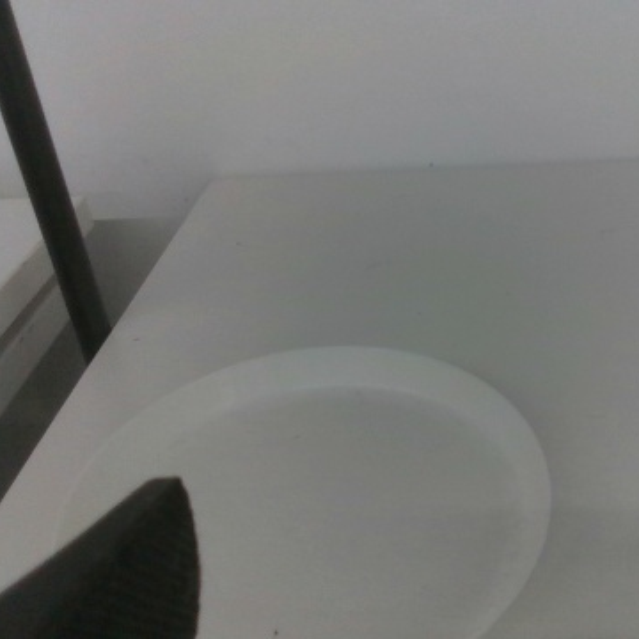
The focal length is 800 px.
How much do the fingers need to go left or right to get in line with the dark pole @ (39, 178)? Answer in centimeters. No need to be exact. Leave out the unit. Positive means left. +19
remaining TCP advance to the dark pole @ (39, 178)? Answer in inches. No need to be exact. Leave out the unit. 12
